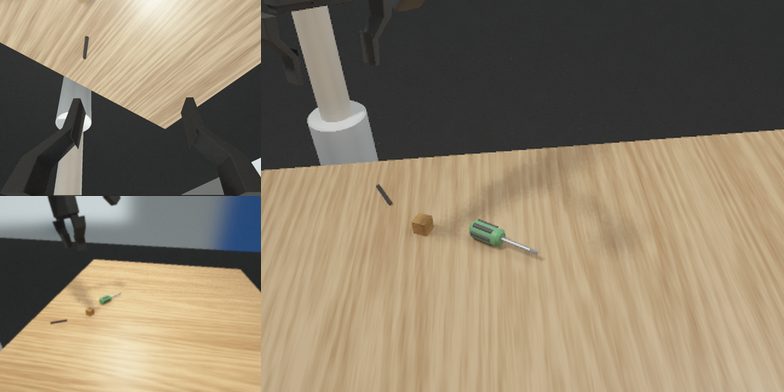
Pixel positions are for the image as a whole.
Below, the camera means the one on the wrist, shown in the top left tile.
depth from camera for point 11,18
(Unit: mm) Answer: 280
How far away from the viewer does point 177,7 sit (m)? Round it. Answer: 0.31
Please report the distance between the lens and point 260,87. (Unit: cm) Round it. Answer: 200
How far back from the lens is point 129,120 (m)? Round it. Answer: 2.02
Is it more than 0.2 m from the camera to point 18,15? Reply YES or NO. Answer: YES
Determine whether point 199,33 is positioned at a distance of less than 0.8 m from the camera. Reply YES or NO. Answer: YES
